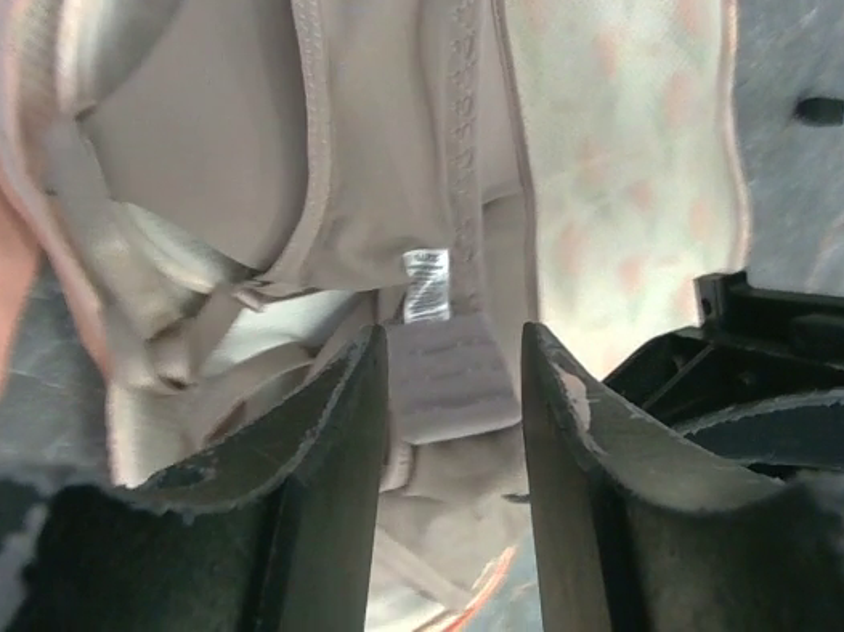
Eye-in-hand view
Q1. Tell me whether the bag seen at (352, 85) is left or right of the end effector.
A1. Pretty sure it's left.

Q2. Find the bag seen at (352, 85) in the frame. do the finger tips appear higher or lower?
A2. The finger tips are lower in the frame.

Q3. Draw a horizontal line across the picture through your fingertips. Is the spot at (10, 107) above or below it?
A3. The spot at (10, 107) appears above the fingertips in the picture.

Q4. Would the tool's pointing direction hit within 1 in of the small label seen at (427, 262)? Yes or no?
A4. no

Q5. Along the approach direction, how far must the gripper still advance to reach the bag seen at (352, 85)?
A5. 7.5 cm.

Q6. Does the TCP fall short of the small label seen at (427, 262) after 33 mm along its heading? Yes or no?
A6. yes

